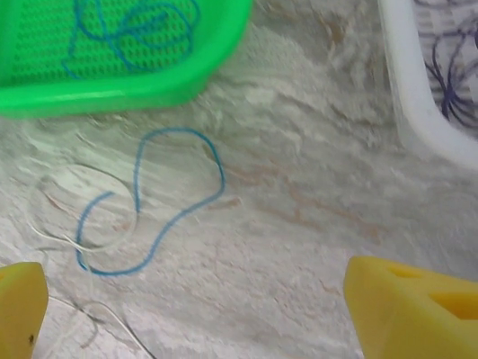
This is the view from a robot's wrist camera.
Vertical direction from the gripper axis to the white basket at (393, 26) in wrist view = up
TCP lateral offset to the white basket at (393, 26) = 10 cm to the right
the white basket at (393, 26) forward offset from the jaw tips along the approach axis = 11 cm
